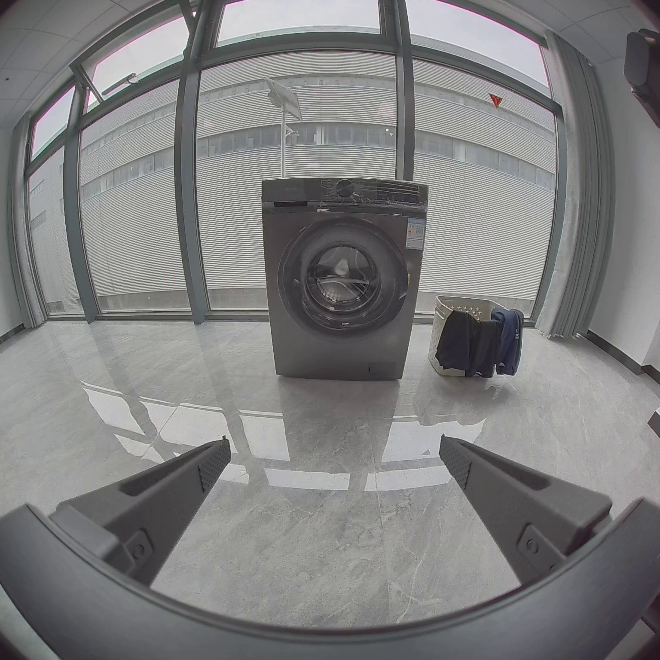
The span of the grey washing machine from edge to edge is 57.8 cm.
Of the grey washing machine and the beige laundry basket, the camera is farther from the beige laundry basket.
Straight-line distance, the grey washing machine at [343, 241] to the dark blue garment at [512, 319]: 83.6 cm.
